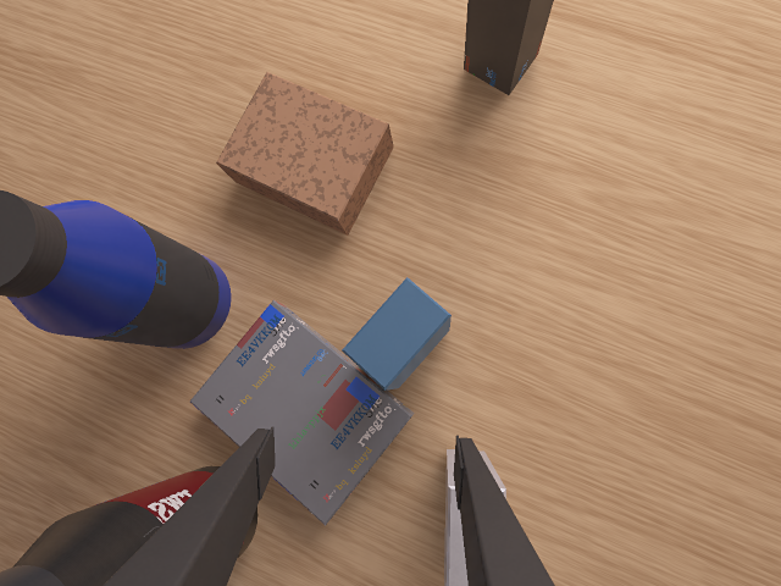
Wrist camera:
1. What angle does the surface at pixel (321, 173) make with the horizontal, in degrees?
0
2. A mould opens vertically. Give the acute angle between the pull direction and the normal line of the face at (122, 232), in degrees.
64
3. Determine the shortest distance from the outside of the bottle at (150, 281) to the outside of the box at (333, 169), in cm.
4.1
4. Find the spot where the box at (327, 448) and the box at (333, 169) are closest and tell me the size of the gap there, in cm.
4.5
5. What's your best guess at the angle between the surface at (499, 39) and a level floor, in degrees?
90
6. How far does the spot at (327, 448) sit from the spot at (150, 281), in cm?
10.2
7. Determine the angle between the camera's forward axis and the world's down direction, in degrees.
11
